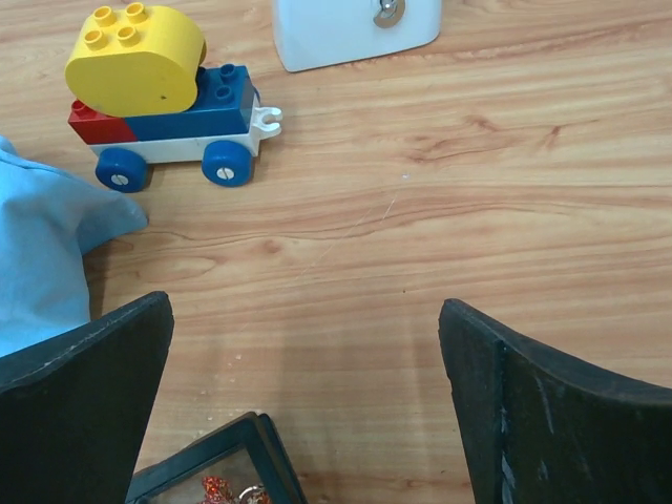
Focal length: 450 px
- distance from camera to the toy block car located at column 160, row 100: 218 mm
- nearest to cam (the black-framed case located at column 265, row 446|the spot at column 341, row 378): the black-framed case located at column 265, row 446
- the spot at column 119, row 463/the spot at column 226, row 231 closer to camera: the spot at column 119, row 463
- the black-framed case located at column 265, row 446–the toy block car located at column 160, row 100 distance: 167 mm
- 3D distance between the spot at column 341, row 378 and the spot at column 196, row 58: 165 mm
